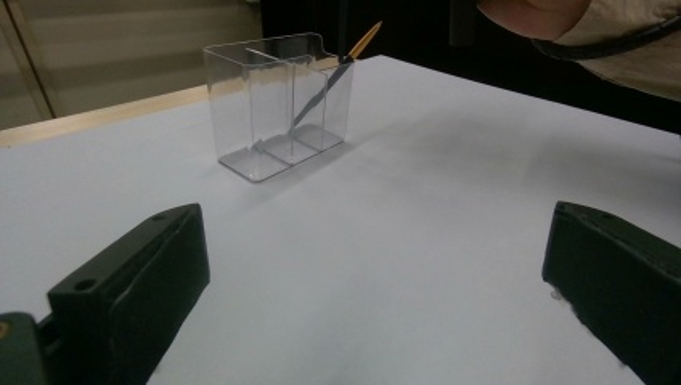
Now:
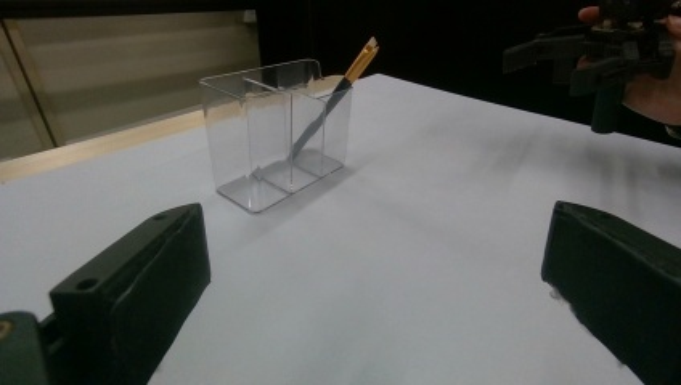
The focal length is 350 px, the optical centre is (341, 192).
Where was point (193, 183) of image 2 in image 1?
[195, 155]
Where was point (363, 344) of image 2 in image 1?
[358, 307]
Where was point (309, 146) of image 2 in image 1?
[309, 122]
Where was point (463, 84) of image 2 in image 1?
[467, 70]
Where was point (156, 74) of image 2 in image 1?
[157, 52]
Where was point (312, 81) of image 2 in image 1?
[314, 58]
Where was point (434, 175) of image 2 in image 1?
[433, 154]
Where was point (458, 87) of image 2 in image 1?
[462, 73]
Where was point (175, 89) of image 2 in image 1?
[177, 68]
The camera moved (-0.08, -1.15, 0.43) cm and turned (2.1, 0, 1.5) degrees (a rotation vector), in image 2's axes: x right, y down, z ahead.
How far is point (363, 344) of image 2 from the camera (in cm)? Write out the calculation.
Match in image 1: (358, 307)
Lens distortion: small
Without the rotation = (358, 307) rotated by (-2.1, 0, -1.5) degrees = (361, 321)
Shift in y = 321 − 344 = -23 px
Pixels from centre = 321 − 192 = 129 px
Depth = (focal length × move down − pixels from centre × move ahead) ÷ shift = (350 × (-1.15) − 129 × 0.43) ÷ (-23) = (-402.5 − 55.47) ÷ (-23) = -457.97 ÷ (-23) = 19.9 cm
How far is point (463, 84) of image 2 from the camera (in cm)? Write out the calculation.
Match in image 1: (467, 70)
Lens distortion: small
Without the rotation = (467, 70) rotated by (-2.1, 0, -1.5) degrees = (462, 81)
Shift in y = 81 − 84 = -3 px, too small to triangulate
Depth by eye ≈ 112.5 cm
